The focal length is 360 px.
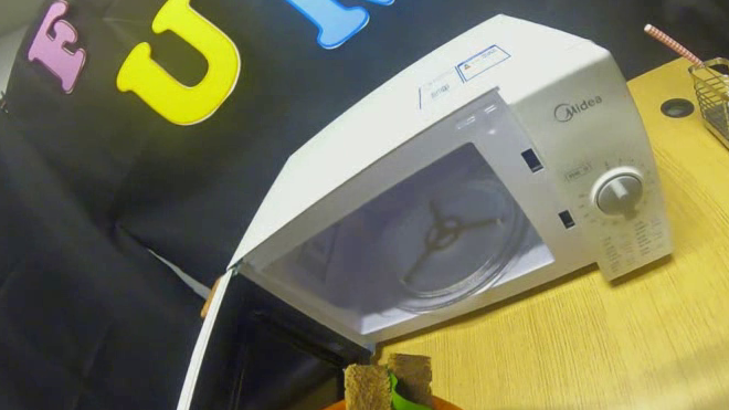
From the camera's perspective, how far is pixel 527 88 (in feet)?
0.627

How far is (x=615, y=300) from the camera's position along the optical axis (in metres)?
0.274

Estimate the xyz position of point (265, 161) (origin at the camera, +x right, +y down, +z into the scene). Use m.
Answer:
(-0.222, -0.116, 0.795)

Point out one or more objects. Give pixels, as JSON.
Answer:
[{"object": "black cloth wall", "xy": [3, 311]}]

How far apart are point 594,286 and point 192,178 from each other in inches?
34.19

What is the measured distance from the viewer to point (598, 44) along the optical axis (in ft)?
1.660

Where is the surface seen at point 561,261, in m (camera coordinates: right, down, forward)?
(0.191, 0.057, 0.311)

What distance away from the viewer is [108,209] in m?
0.906

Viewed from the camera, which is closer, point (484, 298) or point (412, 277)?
point (484, 298)

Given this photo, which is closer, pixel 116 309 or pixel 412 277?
pixel 412 277

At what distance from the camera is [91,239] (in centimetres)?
83.7

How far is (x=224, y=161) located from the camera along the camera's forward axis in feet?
2.637

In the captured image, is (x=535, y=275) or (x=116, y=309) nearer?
(x=535, y=275)

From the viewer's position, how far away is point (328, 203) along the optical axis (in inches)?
11.45

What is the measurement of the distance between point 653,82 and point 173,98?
3.193 feet

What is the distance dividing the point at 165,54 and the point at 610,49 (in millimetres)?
907

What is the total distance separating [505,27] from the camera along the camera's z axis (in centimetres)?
33.4

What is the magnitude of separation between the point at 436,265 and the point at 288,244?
185mm
